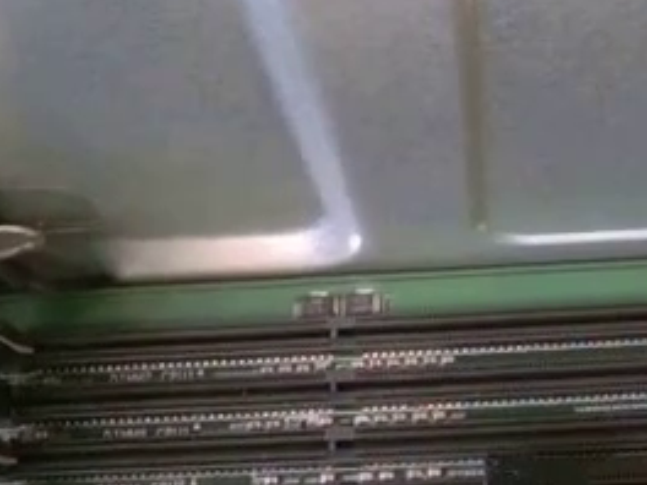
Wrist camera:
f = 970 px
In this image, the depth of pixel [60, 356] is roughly 19 centimetres.
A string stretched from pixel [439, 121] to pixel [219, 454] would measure 8 centimetres.
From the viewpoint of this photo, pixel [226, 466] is 18 centimetres away.
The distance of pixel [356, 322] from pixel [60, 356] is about 6 centimetres.
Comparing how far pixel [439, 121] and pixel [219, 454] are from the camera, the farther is pixel [219, 454].
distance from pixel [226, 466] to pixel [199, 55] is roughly 8 centimetres
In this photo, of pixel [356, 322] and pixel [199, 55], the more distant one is pixel [356, 322].
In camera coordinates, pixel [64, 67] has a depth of 13 centimetres.
